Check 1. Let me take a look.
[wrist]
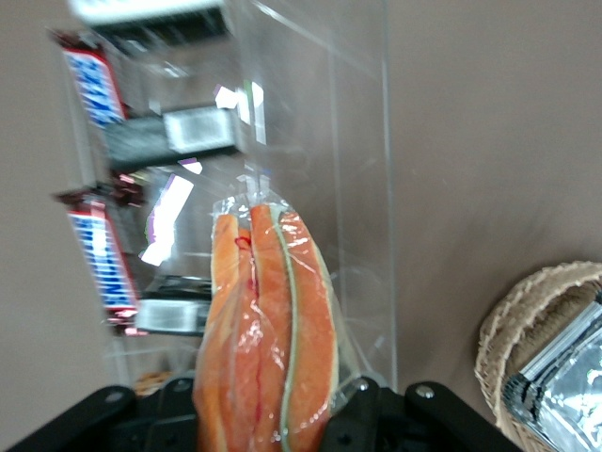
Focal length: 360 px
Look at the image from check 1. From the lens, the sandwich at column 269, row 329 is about 11 centimetres away.
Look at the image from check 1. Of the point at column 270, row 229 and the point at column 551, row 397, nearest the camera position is the point at column 270, row 229.
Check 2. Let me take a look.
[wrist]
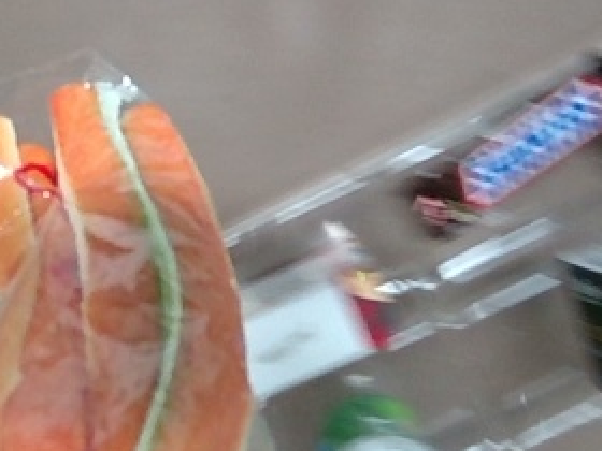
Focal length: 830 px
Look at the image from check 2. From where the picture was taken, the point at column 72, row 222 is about 13 centimetres away.
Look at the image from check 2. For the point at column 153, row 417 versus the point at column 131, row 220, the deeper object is the point at column 131, row 220.
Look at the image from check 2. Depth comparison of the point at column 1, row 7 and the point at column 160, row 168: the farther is the point at column 1, row 7.
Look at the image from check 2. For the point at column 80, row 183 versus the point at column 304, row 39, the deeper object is the point at column 304, row 39.
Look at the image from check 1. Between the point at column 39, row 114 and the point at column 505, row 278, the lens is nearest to the point at column 39, row 114.
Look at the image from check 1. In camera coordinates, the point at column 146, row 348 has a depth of 36 centimetres.
